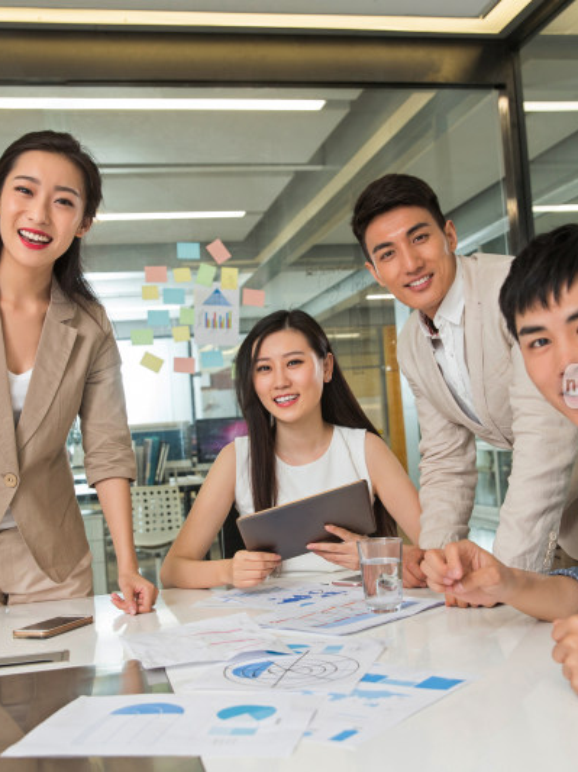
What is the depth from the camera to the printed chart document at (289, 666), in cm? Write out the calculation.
Edges: (170, 669), (367, 671)
Real size across the line of sight: about 24.8 cm
Apparent size = sqrt((367 - 170)^2 + (671 - 669)^2) = 197 px
Focal length: about 870 px
Depth = focal length * real size / apparent size = 870 * 24.8 / 197 = 109.5 cm
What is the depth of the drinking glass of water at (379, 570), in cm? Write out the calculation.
Edges: (379, 537), (380, 613)
Real size across the line of sight: about 12.4 cm
Apparent size = sqrt((380 - 379)^2 + (613 - 537)^2) = 76 px
Depth = focal length * real size / apparent size = 870 * 12.4 / 76 = 141.9 cm
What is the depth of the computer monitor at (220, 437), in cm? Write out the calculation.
Edges: (195, 433), (246, 433)
Real size across the line of sight: about 22.9 cm
Apparent size = 246 - 195 = 51 px
Depth = focal length * real size / apparent size = 870 * 22.9 / 51 = 390.6 cm
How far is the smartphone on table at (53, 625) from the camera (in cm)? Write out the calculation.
Edges: (14, 638), (91, 616)
Real size across the line of sight: about 13.4 cm
Apparent size = sqrt((91 - 14)^2 + (638 - 616)^2) = 80 px
Depth = focal length * real size / apparent size = 870 * 13.4 / 80 = 145.7 cm
